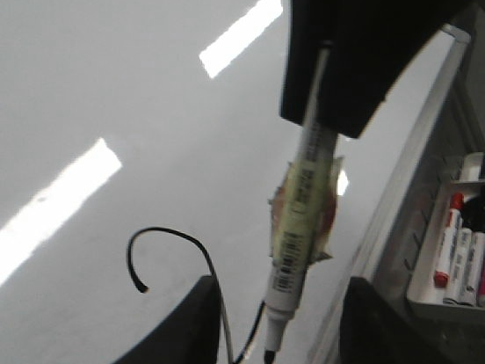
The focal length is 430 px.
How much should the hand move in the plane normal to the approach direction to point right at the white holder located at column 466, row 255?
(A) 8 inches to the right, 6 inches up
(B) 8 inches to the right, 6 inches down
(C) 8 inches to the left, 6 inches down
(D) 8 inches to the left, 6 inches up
B
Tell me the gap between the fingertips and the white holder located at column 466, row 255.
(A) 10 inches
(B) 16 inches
B
